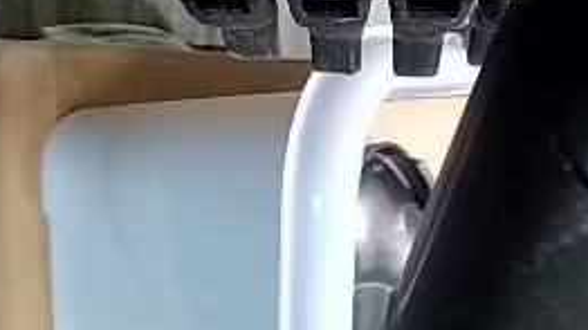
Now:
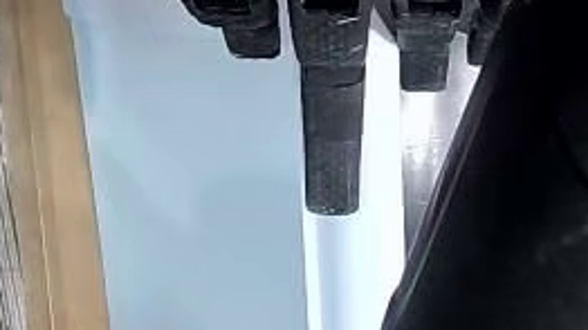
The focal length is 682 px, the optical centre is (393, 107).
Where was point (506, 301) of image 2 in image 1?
on the gripper
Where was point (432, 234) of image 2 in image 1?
on the gripper
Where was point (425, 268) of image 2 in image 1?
on the gripper
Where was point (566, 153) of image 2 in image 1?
on the gripper
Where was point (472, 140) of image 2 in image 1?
on the gripper
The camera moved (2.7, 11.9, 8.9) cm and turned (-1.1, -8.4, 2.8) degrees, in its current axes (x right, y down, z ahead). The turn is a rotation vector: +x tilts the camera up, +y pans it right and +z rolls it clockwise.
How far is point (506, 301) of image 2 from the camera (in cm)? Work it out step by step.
In image 1: it moves with the camera, so can't triangulate
Depth: about 7.2 cm
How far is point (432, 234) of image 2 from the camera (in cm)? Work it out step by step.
In image 1: it moves with the camera, so can't triangulate
Depth: about 8.0 cm
